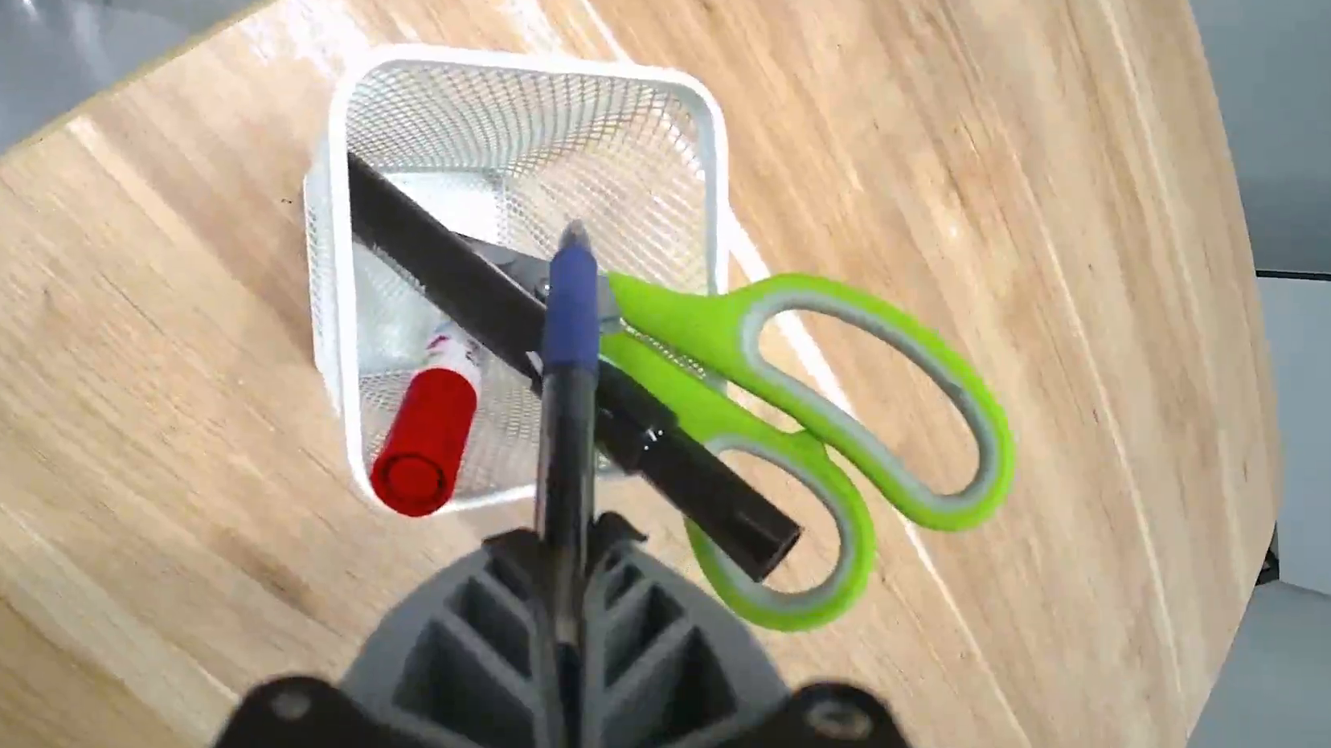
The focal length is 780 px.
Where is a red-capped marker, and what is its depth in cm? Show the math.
Location: (426, 446)
Opposite edges: (399, 406), (468, 439)
Apparent size = sqrt((468 - 399)^2 + (439 - 406)^2) = 76 px
Actual size: about 1.6 cm
Depth = focal length * actual size / apparent size = 780 * 1.6 / 76 = 16.4 cm
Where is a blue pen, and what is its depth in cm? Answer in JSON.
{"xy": [571, 325], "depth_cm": 15.1}
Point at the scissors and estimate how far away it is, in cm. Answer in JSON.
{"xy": [822, 413], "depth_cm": 17.2}
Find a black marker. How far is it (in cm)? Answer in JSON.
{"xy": [489, 292], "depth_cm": 19.2}
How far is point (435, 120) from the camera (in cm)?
20.4
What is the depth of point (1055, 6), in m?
0.447
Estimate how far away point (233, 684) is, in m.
0.254
